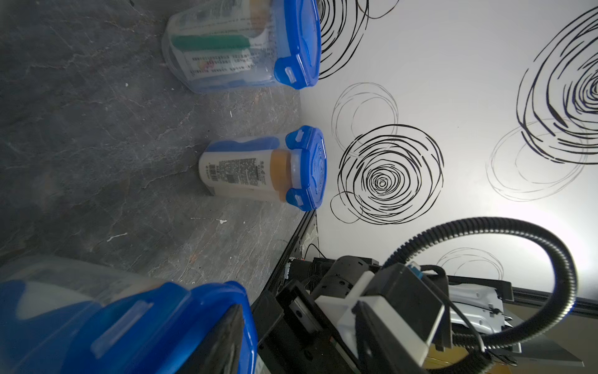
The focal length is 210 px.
- the surface at (223, 317) observed depth: 3.1in
- the surface at (132, 232) depth (from camera): 7.5in
- the surface at (223, 317) to the surface at (84, 170) straight line: 6.5in
- the surface at (504, 132) observed depth: 21.0in
- the surface at (196, 305)-the surface at (84, 170) closer to camera: the surface at (196, 305)
